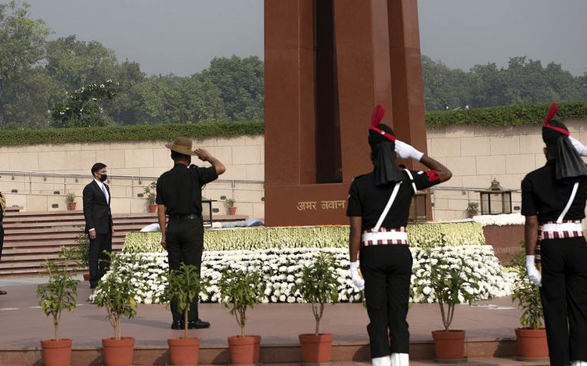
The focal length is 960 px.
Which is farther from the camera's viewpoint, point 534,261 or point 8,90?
point 8,90

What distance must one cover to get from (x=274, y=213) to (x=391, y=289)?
226 inches

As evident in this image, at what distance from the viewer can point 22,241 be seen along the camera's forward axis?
67.0 ft

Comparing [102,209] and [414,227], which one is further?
[102,209]

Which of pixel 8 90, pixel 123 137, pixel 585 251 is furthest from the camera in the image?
pixel 8 90

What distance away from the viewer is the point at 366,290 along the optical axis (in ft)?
18.3

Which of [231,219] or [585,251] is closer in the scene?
[585,251]

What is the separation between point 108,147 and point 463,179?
1101cm

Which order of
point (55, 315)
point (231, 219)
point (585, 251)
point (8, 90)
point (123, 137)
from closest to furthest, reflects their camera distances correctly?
point (585, 251), point (55, 315), point (231, 219), point (123, 137), point (8, 90)

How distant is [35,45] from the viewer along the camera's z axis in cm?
6723

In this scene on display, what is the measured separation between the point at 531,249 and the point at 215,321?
3.72 m

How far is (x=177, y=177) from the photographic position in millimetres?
8046

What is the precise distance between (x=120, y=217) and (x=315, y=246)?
13.3 metres

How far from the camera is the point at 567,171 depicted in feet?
18.3

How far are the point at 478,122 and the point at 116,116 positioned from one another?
159ft

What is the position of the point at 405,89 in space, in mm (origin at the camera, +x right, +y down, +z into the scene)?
(1442, -1210, 12386)

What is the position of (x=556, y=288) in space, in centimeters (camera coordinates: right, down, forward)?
(155, 62, 562)

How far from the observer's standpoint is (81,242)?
18.2m

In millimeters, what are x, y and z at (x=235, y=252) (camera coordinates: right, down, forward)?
(-643, 775, 10675)

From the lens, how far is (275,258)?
33.9 feet

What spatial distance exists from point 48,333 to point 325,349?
9.05ft

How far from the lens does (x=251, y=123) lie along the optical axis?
29.2 meters

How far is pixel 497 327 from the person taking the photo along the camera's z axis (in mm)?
7479
